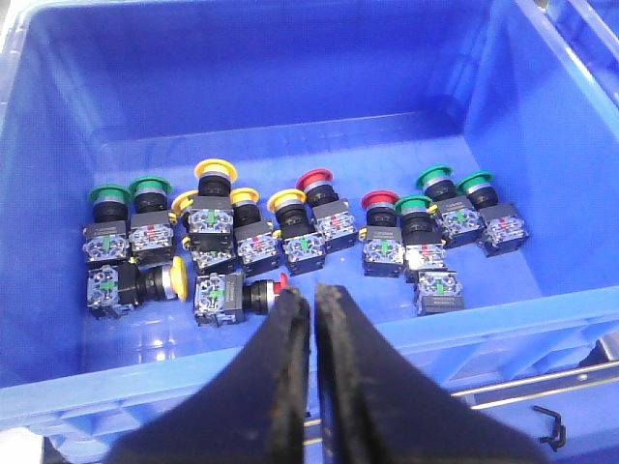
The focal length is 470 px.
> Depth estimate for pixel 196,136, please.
Around 52.0 centimeters.
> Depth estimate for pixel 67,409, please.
Around 21.7 centimeters.
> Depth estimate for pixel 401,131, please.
Around 54.2 centimeters.
